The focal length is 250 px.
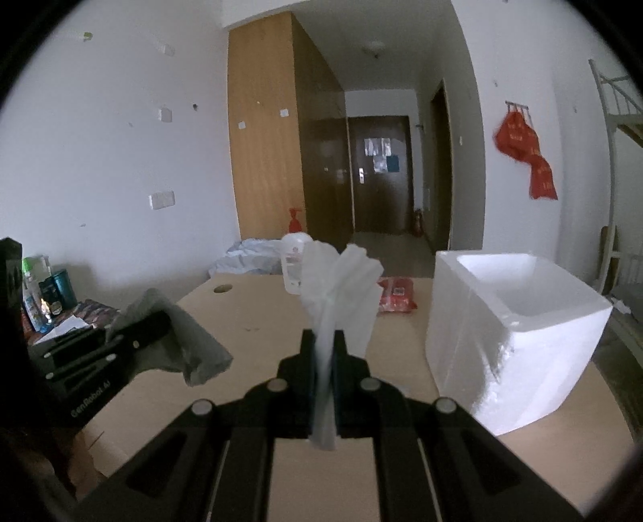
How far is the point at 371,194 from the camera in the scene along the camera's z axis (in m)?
3.788

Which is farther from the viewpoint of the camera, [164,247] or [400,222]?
[400,222]

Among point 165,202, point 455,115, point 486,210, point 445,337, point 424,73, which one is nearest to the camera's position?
point 445,337

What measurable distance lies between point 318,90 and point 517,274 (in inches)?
93.83

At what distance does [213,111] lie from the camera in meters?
1.361

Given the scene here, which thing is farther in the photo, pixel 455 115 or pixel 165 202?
pixel 455 115

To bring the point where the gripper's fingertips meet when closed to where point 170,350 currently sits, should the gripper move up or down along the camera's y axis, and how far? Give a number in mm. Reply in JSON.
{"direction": "down", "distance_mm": 23}

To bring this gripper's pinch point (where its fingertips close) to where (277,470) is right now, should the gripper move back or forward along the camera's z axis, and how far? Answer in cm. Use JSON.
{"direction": "forward", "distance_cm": 5.7}

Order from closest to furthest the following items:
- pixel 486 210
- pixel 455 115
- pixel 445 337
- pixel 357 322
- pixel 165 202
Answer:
1. pixel 357 322
2. pixel 445 337
3. pixel 165 202
4. pixel 486 210
5. pixel 455 115

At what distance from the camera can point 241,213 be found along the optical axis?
182.3cm

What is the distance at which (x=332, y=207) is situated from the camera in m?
2.540

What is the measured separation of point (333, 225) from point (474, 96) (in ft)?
6.216

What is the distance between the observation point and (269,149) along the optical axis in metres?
1.574

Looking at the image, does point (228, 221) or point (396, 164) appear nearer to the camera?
point (228, 221)

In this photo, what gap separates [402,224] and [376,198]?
0.601 m

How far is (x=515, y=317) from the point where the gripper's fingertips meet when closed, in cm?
14.1

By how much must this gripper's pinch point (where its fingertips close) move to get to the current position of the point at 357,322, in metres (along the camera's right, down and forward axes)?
(0.018, -0.010, 0.001)

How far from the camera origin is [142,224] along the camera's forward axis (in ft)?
3.259

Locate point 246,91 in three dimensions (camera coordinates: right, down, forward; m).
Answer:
(-0.576, -1.376, 1.423)

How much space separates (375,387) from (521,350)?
5.57 inches

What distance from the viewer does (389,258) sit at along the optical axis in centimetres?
282.5

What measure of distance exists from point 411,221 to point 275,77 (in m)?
3.102

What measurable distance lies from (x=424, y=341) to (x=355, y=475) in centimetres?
24.4

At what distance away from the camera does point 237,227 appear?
184.4cm

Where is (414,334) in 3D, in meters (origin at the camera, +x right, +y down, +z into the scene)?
(0.155, 0.103, 0.385)

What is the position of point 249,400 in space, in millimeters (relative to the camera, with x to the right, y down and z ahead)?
(-23, 41, 69)

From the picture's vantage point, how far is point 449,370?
0.742 feet
